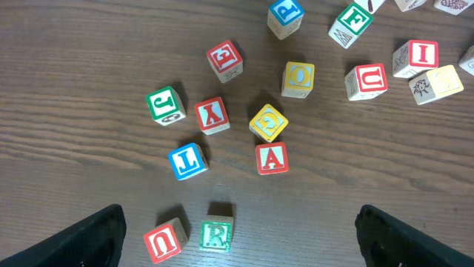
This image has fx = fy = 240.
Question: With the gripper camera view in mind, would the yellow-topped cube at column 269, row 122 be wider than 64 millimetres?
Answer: No.

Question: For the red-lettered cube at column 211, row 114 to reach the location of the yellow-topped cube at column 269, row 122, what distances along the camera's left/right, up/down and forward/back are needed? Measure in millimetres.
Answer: 60 millimetres right, 9 millimetres down, 3 millimetres back.

